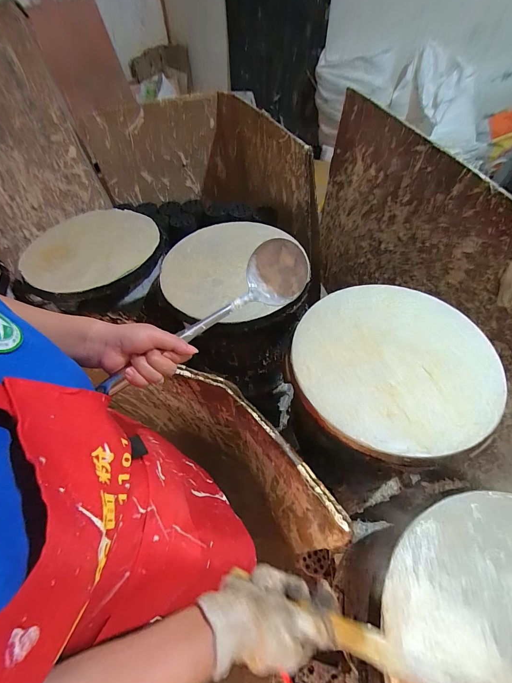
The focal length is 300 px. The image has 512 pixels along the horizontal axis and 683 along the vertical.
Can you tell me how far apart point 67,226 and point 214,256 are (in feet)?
1.56

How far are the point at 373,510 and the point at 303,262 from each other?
2.744ft

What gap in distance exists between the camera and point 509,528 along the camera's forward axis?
1.347 feet

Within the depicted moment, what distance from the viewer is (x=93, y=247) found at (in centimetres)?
84.9

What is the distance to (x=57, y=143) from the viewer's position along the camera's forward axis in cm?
124.6

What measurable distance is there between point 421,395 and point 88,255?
886 mm

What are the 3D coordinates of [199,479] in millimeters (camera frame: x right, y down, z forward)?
(-127, 313, 670)

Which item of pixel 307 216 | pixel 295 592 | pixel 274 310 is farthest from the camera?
pixel 307 216

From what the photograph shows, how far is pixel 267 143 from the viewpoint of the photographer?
1110 millimetres

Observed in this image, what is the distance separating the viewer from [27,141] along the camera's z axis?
4.067 ft

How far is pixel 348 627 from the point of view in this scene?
341 mm

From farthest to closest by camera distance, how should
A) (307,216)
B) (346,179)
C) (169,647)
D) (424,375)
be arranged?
(346,179) → (307,216) → (424,375) → (169,647)

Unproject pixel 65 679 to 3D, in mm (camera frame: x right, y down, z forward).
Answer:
(-163, 289, 252)

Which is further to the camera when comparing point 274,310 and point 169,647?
point 274,310

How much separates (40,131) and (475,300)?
1714mm

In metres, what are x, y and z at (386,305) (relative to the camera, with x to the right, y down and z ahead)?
(0.290, -0.080, 0.660)

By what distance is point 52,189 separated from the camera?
4.324 ft

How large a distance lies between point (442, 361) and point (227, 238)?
0.61 metres

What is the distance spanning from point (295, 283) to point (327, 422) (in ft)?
0.83

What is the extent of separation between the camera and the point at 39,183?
1.31m

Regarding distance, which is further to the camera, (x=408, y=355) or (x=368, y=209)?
(x=368, y=209)

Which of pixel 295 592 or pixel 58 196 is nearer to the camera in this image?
pixel 295 592

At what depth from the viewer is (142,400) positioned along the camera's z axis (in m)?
1.04
